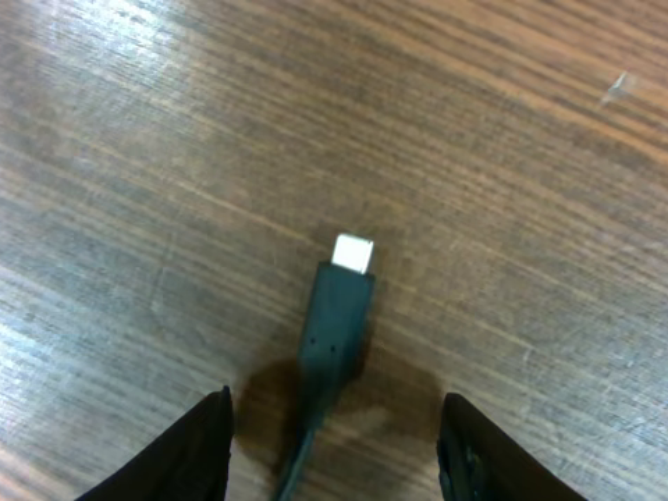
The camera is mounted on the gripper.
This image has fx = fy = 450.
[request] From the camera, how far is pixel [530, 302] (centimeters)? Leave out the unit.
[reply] 9.6
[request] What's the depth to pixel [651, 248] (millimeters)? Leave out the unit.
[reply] 95
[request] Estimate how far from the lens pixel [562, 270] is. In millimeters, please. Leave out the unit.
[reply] 96
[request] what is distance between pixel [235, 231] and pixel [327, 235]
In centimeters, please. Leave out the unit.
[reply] 2.0
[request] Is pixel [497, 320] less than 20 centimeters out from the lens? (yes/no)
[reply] yes
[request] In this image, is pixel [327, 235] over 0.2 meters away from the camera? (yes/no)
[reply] no
